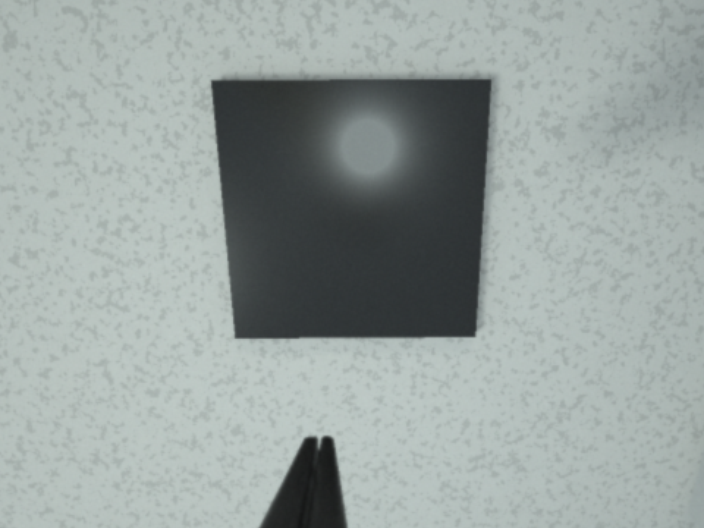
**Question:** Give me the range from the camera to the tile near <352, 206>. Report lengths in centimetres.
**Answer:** 20.2 centimeters

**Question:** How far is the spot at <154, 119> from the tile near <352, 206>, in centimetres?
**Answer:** 8.8 centimeters

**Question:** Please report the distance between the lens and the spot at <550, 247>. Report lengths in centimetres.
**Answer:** 20.9 centimeters

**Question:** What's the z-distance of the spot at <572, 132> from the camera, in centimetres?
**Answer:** 19.6 centimeters

